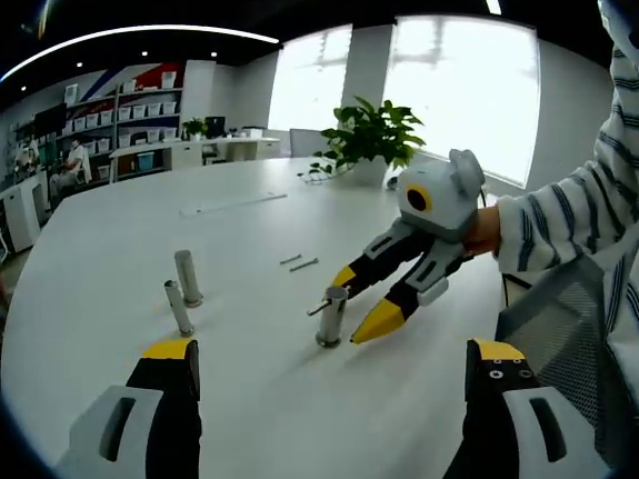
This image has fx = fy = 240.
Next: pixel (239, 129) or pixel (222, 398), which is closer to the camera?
Pixel (222, 398).
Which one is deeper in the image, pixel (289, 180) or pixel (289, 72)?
Pixel (289, 72).
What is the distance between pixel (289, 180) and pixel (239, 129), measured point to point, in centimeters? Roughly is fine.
344 cm.
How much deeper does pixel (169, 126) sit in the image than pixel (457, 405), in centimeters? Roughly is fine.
356 cm.
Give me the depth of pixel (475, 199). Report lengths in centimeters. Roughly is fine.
18 cm.
